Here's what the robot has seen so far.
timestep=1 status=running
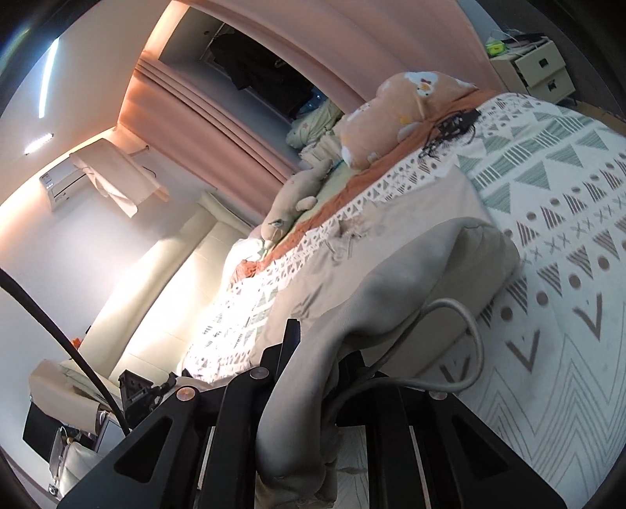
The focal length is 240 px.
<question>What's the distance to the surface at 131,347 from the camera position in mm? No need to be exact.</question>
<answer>I'd say 1009 mm.</answer>
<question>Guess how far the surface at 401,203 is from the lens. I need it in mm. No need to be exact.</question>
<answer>Depth: 458 mm.</answer>
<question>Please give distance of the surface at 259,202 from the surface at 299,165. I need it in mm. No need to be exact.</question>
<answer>Just about 419 mm.</answer>
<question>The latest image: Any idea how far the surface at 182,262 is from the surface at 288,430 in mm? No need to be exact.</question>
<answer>I'd say 1670 mm.</answer>
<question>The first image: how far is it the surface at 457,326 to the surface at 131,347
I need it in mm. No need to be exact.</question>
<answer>About 1412 mm apart.</answer>
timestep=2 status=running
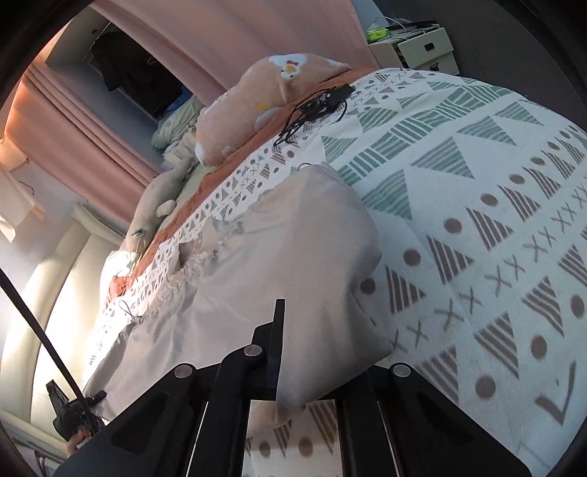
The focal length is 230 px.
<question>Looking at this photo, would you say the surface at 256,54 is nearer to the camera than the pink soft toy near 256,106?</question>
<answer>No.</answer>
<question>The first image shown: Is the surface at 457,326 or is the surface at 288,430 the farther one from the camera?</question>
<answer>My answer is the surface at 457,326.</answer>
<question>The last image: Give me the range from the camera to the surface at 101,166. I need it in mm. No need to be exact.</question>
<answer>About 1101 mm.</answer>
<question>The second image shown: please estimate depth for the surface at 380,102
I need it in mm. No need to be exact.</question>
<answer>About 320 mm.</answer>
